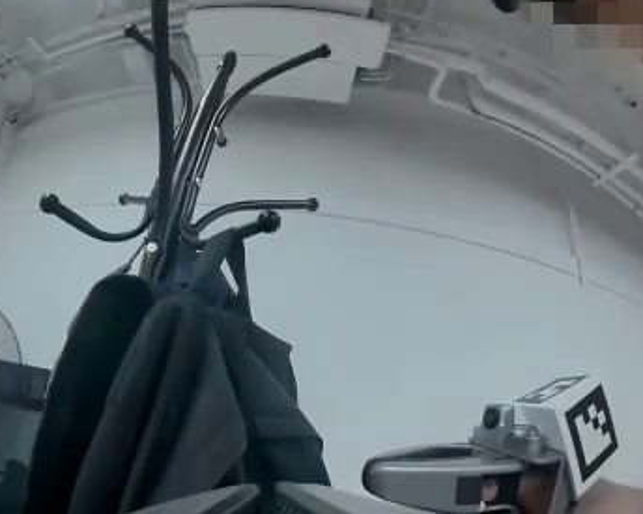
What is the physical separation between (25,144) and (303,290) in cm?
251.9

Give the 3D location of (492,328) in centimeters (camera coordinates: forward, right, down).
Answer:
(141.2, 91.7, 32.6)

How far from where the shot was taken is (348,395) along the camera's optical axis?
116.1cm

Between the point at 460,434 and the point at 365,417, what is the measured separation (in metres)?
0.515

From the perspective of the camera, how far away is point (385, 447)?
1093 mm

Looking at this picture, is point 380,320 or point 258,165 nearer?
point 380,320

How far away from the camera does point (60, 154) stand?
5.039 feet

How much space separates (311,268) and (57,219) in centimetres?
159.5

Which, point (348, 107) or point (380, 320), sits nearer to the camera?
point (380, 320)

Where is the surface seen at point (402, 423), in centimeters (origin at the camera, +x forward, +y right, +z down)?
(114.9, 40.5, 73.1)

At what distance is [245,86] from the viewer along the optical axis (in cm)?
39.0

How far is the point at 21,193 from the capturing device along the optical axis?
1.384 m

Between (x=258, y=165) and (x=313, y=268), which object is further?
(x=258, y=165)

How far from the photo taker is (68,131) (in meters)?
1.617

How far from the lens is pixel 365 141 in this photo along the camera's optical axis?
5.774 feet

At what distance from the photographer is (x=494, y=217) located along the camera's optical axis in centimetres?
169.8

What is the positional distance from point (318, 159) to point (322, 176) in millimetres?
121
